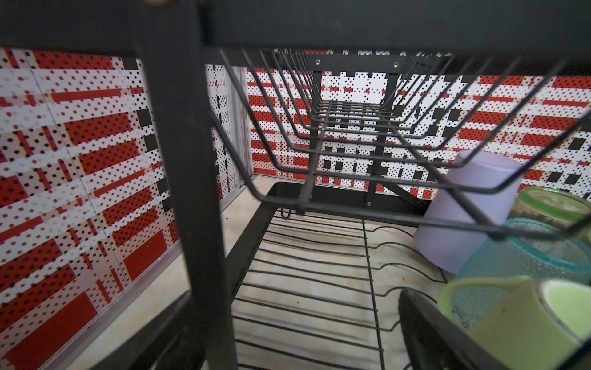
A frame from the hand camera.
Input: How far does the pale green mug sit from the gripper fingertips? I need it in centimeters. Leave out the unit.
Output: 13.2
